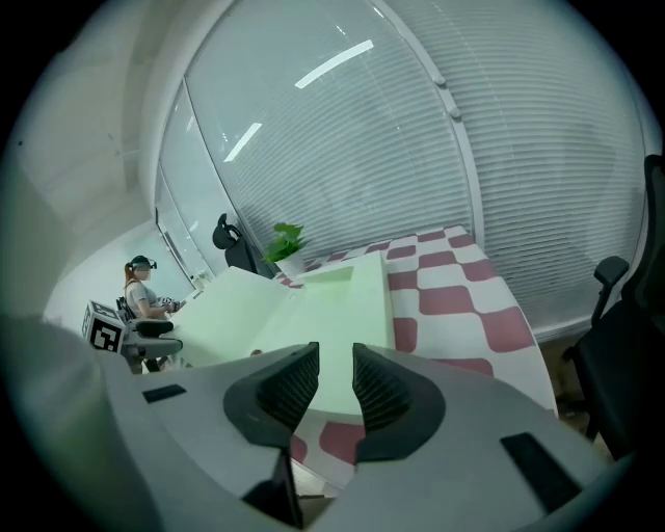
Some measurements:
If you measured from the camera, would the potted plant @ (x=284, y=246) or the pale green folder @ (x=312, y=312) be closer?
pale green folder
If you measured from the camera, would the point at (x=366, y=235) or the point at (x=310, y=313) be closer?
point at (x=310, y=313)
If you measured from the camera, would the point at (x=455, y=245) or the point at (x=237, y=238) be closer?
point at (x=455, y=245)
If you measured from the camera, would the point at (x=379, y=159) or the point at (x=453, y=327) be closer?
point at (x=453, y=327)
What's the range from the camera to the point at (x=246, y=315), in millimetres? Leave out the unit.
353
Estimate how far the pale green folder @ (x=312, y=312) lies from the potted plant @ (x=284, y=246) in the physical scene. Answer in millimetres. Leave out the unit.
298
